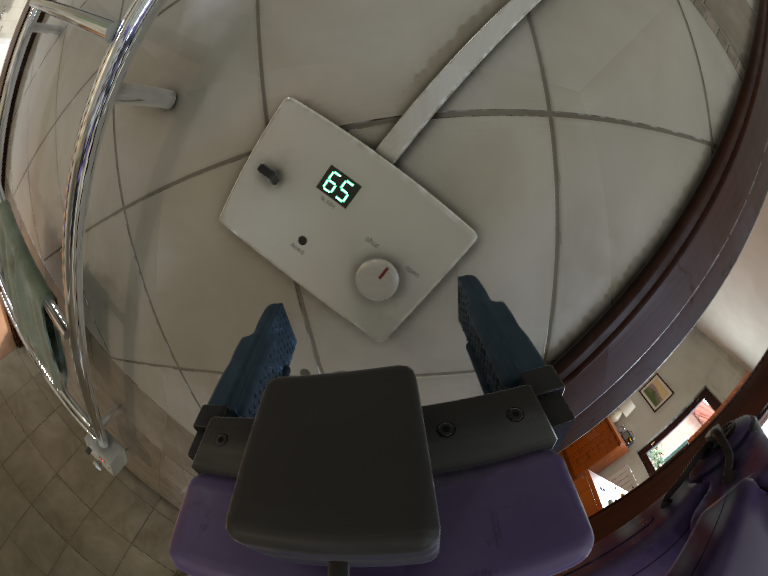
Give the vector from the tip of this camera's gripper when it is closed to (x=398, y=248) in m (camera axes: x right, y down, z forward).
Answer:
(0.017, -0.041, 0.050)

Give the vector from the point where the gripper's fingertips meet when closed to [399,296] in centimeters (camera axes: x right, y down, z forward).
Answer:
(1.9, -0.6, 6.4)

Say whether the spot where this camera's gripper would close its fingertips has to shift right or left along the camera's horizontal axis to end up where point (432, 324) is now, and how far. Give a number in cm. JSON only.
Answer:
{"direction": "right", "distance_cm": 4.9}

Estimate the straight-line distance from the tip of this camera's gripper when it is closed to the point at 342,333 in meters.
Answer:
0.116

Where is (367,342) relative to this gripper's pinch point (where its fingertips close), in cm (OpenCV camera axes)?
(-0.9, 3.8, 10.8)

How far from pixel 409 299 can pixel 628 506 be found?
1138 mm

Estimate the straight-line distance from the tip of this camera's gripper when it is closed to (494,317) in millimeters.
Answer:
69

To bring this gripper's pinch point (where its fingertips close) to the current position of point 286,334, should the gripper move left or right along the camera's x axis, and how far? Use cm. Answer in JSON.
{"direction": "left", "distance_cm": 4.7}

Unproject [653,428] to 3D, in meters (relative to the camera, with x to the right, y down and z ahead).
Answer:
(3.711, 1.935, 2.405)

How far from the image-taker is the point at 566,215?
0.200 m

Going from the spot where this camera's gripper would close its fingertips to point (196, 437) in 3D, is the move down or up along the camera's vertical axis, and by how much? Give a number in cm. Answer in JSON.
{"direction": "down", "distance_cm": 3.9}

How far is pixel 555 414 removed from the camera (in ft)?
0.223

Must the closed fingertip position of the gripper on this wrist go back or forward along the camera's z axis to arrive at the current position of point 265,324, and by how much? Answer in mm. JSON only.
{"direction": "back", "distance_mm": 24}

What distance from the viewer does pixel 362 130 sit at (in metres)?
0.197

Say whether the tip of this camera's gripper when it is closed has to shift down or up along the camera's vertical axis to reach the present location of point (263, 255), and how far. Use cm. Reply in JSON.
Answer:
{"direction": "up", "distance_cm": 4.0}

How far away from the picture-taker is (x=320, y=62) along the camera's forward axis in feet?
0.583

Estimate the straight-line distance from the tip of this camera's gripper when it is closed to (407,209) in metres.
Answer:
0.081

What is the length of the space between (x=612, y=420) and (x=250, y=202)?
4823 millimetres

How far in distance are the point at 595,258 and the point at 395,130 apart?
0.200 metres

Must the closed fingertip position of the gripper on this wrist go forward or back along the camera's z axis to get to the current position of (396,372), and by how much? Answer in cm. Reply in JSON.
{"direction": "back", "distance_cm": 10.5}
